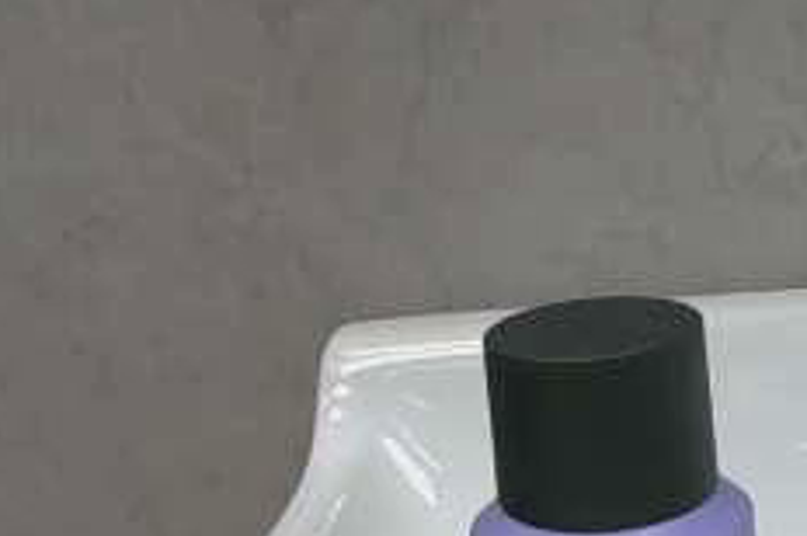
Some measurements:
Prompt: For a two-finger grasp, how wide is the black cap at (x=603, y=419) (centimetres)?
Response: 3.3 centimetres

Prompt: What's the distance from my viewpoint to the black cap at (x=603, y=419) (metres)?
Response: 0.200 metres

